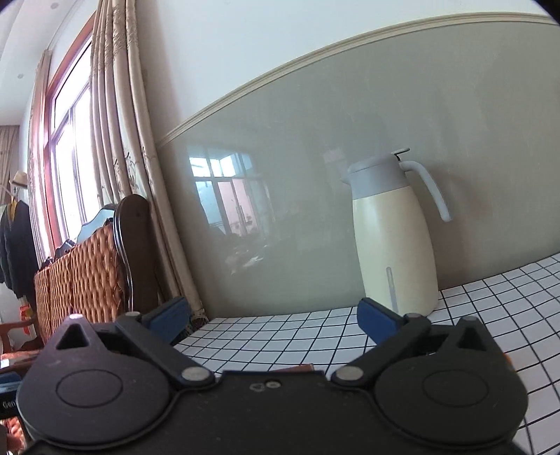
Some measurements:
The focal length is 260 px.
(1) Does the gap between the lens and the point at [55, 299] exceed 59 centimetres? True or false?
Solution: true
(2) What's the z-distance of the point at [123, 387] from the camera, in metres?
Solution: About 0.045 metres.
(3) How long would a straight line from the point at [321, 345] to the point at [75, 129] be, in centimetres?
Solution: I get 178.6 centimetres.
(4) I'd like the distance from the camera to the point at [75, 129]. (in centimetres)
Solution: 119.7 centimetres, roughly.
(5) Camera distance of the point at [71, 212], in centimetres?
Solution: Estimated at 134.5 centimetres.
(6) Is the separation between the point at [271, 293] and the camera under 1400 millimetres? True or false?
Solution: true
